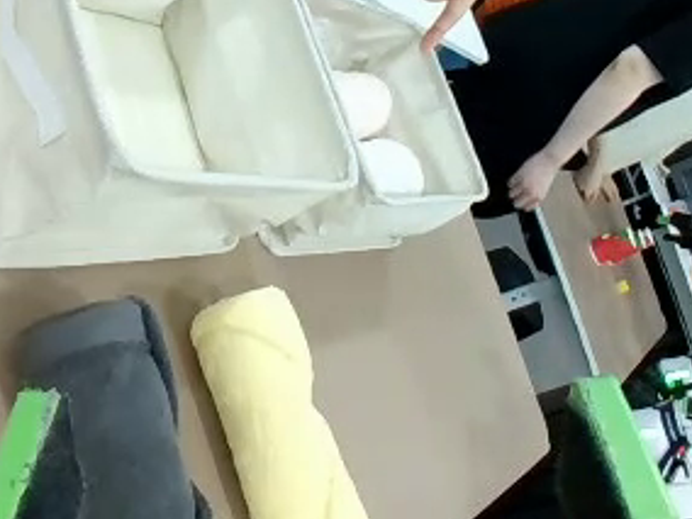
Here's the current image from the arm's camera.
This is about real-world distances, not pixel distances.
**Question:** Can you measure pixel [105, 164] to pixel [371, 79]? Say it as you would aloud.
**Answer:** fifty-three centimetres

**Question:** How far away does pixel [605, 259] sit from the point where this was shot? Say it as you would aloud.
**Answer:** two hundred forty-five centimetres

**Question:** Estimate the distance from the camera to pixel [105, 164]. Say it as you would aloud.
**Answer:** forty-three centimetres

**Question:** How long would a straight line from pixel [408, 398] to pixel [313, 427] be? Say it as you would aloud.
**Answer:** thirty centimetres

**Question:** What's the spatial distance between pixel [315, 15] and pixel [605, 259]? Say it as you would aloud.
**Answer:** one hundred eighty centimetres

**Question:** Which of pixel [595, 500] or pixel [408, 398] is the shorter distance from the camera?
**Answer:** pixel [595, 500]

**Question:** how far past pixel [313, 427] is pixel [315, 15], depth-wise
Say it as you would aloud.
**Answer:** twenty-four centimetres

